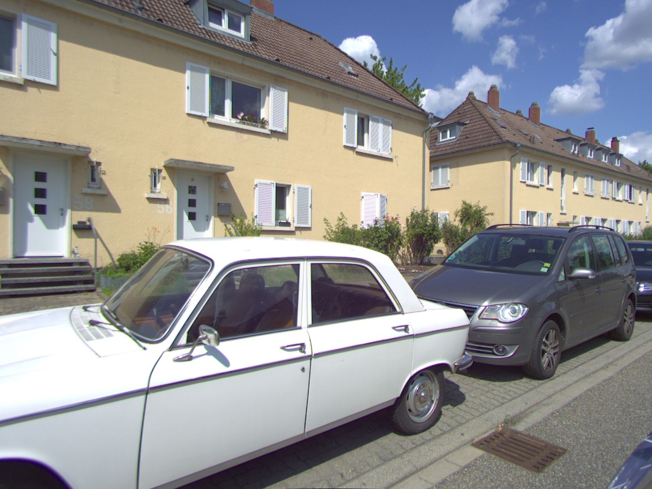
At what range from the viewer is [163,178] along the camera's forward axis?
1054cm

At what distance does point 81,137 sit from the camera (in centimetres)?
938

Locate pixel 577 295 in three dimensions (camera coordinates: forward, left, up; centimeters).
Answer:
(470, -295, -58)

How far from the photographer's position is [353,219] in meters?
14.7

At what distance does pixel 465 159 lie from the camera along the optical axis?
78.6ft

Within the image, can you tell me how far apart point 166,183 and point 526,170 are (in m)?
20.1

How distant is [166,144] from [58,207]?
289cm

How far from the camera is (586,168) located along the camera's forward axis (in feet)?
89.8

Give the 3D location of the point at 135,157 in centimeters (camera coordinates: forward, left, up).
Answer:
(1010, 474, 209)

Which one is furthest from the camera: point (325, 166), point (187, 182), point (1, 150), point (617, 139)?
point (617, 139)

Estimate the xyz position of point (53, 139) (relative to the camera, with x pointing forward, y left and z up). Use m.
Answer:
(9.03, 6.04, 2.24)

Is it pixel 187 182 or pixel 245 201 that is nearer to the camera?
pixel 187 182

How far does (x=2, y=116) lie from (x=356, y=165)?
1005cm

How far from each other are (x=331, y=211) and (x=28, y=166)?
27.7ft

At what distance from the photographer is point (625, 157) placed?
37520 mm

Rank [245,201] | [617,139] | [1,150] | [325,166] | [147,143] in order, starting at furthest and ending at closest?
[617,139]
[325,166]
[245,201]
[147,143]
[1,150]

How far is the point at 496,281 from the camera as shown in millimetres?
4402

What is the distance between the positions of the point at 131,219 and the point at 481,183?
63.0 feet

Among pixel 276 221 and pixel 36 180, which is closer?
pixel 36 180

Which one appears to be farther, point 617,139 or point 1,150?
point 617,139

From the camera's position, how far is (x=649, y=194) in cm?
3462

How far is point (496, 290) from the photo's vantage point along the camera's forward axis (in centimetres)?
429

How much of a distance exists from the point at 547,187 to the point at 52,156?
980 inches
